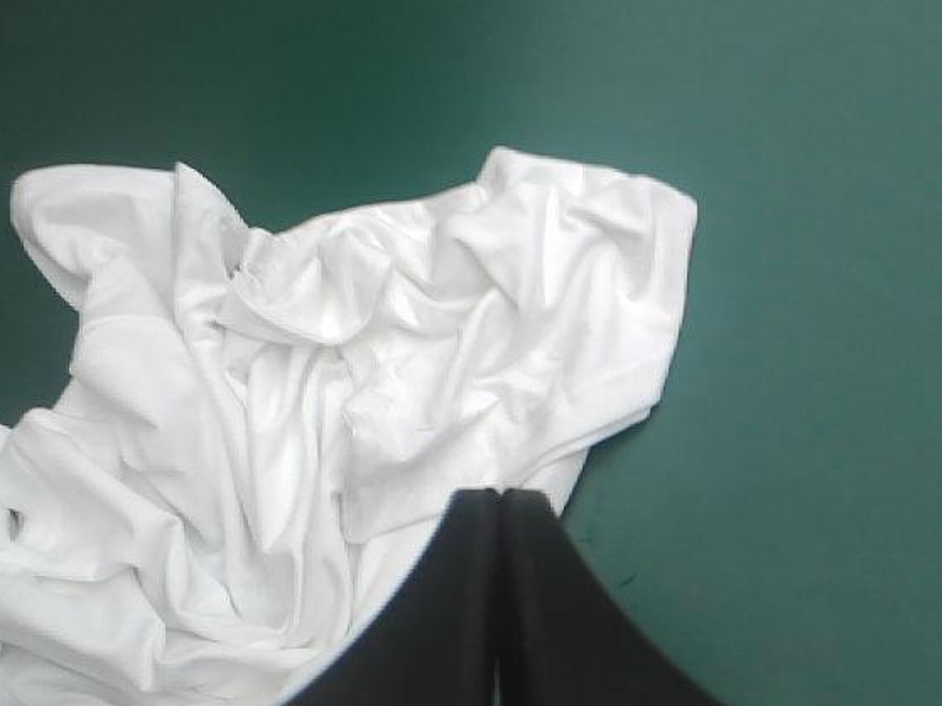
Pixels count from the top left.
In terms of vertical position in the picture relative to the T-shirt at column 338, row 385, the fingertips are further down.
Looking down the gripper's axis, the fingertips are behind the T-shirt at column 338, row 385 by 0.265 meters.
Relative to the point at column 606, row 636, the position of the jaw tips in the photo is higher.
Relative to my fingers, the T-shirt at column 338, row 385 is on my left.
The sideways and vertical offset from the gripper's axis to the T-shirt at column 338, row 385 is 0.075 meters left and 0.095 meters down.
